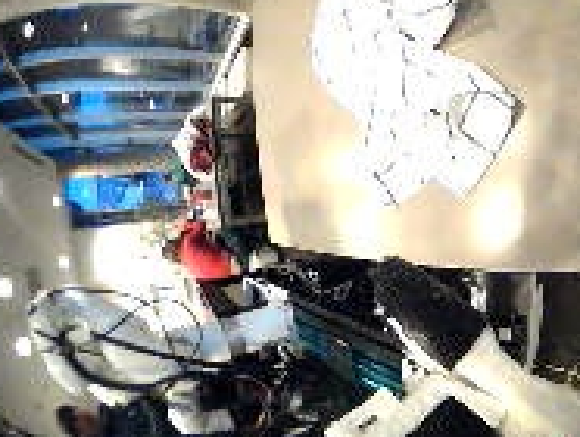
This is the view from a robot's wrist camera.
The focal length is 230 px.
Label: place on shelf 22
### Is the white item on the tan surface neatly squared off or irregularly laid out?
Irregularly laid out.

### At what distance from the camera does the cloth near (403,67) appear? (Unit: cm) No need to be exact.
22

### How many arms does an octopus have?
An octopus has eight arms.

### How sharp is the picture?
Blurry and low in detail.

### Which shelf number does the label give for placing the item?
Shelf 22.

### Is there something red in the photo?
Yes, there is a bright red object left of the middle.

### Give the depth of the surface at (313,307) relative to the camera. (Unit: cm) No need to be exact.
49

